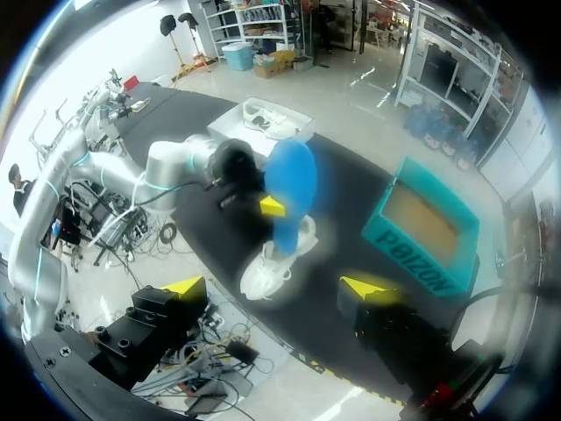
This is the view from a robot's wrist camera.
[INFO] straight-line distance the surface at (237, 348) to the surface at (378, 114): 289.8 centimeters
[INFO] distance from camera to the surface at (237, 348): 94.4 centimeters
[INFO] the surface at (391, 102) distance from viewpoint: 204.3 centimeters
